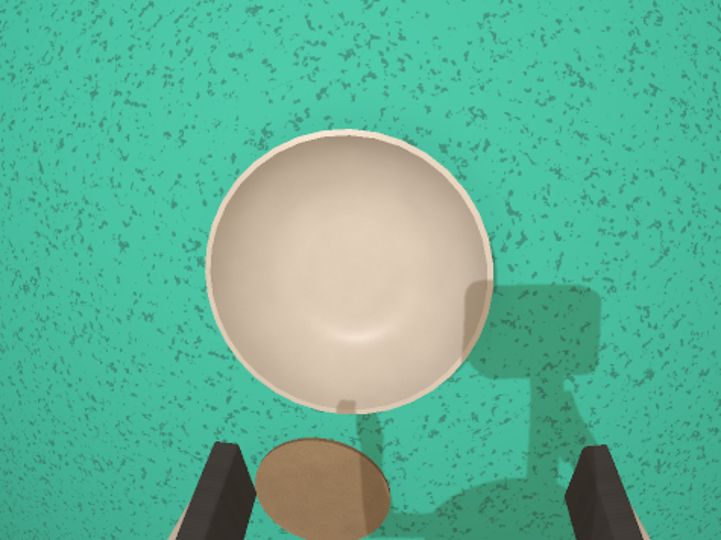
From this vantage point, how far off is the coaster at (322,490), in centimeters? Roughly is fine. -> 29 centimetres
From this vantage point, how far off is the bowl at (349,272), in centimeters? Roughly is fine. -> 26 centimetres
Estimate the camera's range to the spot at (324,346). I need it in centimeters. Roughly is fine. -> 26 centimetres
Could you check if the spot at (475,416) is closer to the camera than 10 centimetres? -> No
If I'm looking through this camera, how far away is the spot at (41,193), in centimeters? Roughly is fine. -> 28 centimetres
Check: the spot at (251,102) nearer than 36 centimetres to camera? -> Yes
